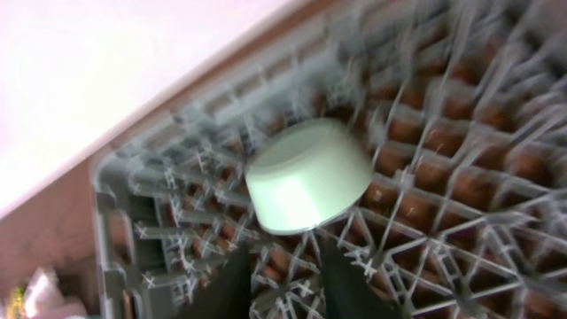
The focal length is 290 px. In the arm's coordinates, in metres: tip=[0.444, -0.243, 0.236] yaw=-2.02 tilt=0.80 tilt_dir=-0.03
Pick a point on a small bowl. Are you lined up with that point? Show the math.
Small bowl: pixel (310, 171)
Spot straight below the gripper: (365, 250)
Error right in the picture ≈ -0.029 m
Error up in the picture ≈ 0.063 m
Picture right, in the arm's axes = (cos(yaw), sin(yaw)) = (cos(-2.02), sin(-2.02)) = (-0.434, -0.901)
Picture up, in the arm's axes = (-sin(yaw), cos(yaw)) = (0.901, -0.434)
Move = error right · picture right + error up · picture up = -0.029 · (-0.434, -0.901) + 0.063 · (0.901, -0.434) = (0.069, -0.001) m
New position = tip + move = (0.444, -0.243) + (0.069, -0.001) = (0.513, -0.244) m
Length of the move = √(0.069² + (-0.001)²) = 0.069 m
Lined up (within 0.02 m)? 0.069 ≥ 0.02, so no
